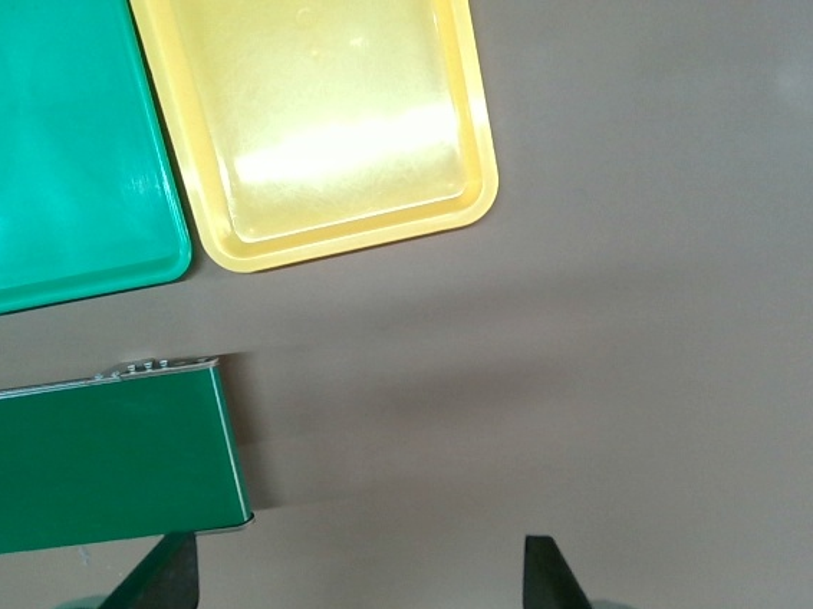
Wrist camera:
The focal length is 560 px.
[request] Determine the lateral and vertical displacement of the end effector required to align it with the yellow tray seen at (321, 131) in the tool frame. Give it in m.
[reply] left 0.058m; up 0.211m
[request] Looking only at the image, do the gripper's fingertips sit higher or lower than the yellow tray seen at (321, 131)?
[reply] lower
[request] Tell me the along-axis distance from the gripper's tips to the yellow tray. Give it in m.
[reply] 0.352m
